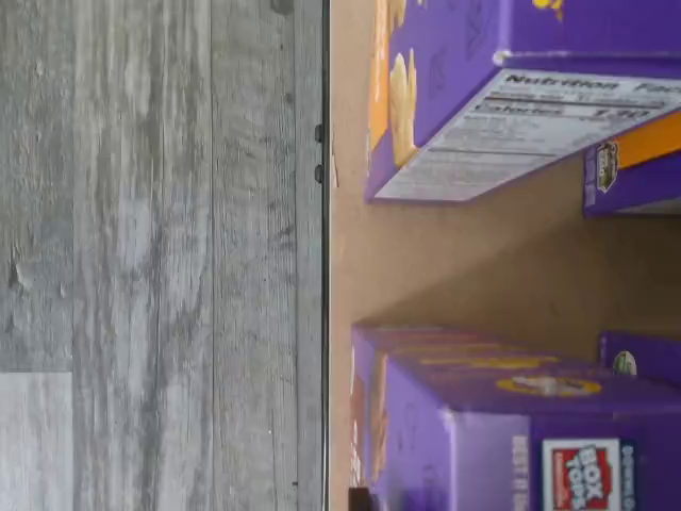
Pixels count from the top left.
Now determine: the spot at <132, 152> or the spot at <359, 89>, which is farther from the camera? The spot at <132, 152> sits farther back.
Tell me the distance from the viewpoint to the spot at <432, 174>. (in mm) I'd estimate 213 millimeters.
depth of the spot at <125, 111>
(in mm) Roughly 361 millimeters.
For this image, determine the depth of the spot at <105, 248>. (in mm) Close to 358 millimeters.
